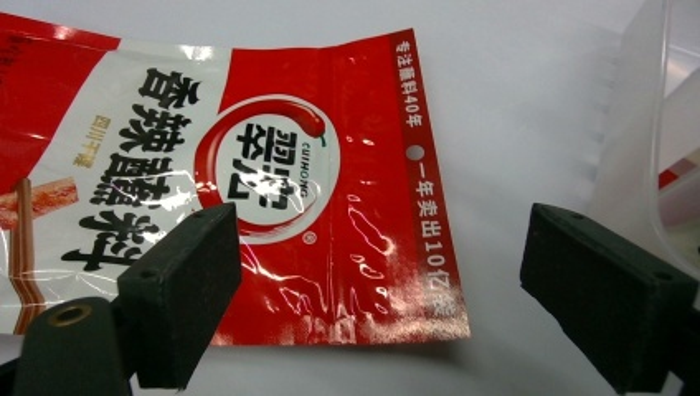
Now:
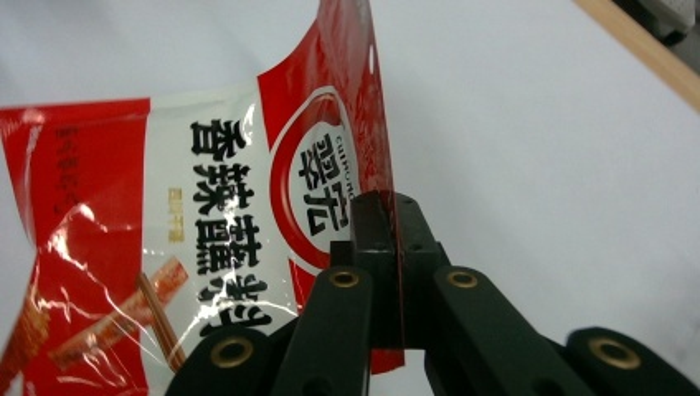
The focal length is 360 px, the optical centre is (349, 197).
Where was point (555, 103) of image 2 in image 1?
out of view
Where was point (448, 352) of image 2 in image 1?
on the gripper
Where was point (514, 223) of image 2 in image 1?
[428, 36]
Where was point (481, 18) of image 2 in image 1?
out of view
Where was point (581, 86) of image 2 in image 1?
out of view
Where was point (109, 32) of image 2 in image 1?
out of view
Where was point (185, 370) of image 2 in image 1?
on the gripper
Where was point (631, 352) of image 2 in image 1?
on the gripper
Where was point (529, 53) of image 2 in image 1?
out of view
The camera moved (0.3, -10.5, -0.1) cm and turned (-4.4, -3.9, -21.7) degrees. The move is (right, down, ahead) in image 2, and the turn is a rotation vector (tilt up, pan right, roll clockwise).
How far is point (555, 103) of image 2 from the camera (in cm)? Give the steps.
In image 1: out of view, so can't triangulate
Depth by eye ≈ 26.3 cm
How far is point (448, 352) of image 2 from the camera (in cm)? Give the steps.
In image 1: it moves with the camera, so can't triangulate
Depth by eye ≈ 6.6 cm
